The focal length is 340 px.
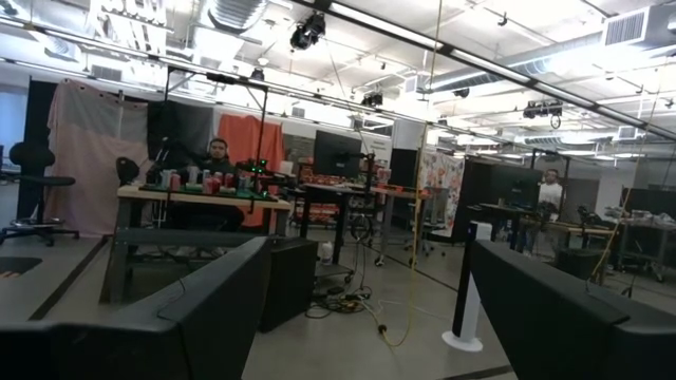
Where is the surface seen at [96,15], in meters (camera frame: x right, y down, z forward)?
(-2.447, -1.782, 3.386)

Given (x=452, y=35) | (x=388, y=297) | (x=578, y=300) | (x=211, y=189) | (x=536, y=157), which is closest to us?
(x=578, y=300)

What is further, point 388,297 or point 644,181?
point 644,181

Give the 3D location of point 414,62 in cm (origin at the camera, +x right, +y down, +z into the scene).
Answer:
(93.6, -166.2, 434.6)

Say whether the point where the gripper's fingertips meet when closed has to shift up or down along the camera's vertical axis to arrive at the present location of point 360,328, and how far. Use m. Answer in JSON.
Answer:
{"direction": "down", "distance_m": 0.878}

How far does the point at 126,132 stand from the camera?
12.229 feet

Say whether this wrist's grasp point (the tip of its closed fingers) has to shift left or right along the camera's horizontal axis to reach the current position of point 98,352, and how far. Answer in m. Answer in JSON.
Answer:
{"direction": "left", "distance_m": 0.039}

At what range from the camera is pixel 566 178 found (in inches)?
193.77

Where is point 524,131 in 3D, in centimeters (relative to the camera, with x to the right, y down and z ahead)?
(277.2, -93.4, 514.0)

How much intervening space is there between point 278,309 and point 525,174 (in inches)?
113.06

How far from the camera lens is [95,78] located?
12.980ft

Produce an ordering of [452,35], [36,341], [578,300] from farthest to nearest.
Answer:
[452,35], [578,300], [36,341]

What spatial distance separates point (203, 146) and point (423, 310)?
8.368ft

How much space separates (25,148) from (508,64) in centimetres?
523.2

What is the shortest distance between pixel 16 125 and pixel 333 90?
3776 mm

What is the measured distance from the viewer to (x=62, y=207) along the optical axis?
357.6 centimetres

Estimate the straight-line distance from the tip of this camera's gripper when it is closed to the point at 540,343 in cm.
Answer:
5.0

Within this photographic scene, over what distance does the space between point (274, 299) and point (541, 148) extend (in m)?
4.700

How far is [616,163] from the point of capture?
477.1 cm

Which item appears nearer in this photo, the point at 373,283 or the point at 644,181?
the point at 373,283

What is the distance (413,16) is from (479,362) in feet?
10.300

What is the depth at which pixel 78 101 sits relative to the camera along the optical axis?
3.518 m

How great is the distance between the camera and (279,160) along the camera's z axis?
3760 millimetres

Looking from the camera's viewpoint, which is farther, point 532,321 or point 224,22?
point 224,22

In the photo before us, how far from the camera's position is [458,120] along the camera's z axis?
5237 millimetres

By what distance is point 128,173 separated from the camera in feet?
11.372

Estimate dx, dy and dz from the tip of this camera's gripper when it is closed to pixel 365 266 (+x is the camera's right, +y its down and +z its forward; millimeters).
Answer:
(255, 761, 3533)
